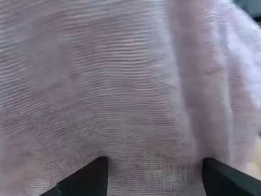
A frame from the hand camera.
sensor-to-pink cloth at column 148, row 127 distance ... 10.8 cm
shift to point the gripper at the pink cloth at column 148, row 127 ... left by 0.4 cm / up by 1.9 cm
